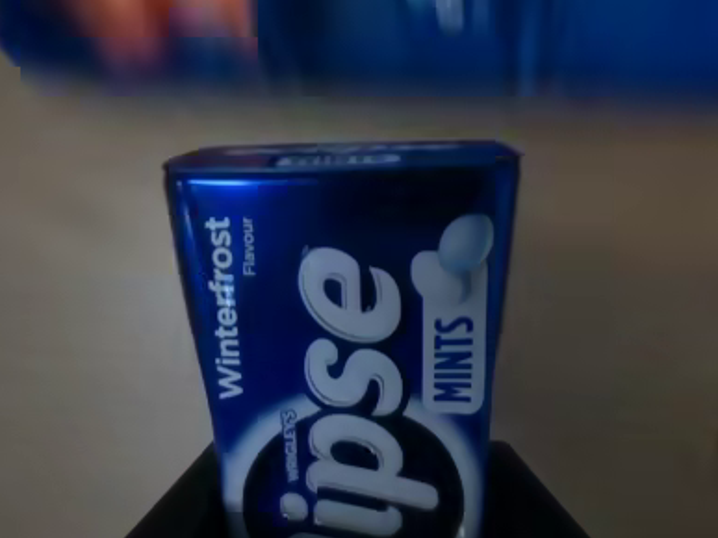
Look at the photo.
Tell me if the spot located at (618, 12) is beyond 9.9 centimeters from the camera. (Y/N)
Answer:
Y.
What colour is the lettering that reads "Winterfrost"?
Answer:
The lettering is white.
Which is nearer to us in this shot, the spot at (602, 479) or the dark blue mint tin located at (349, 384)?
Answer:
dark blue mint tin located at (349, 384)
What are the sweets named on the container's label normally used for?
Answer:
Freshening breath
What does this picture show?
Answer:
A Wrigley's Winterfrost mint container sits between dark gripper fingers at the bottom of a dim view, with a blurry blue object across the top and a plain brownish-grey surface behind.
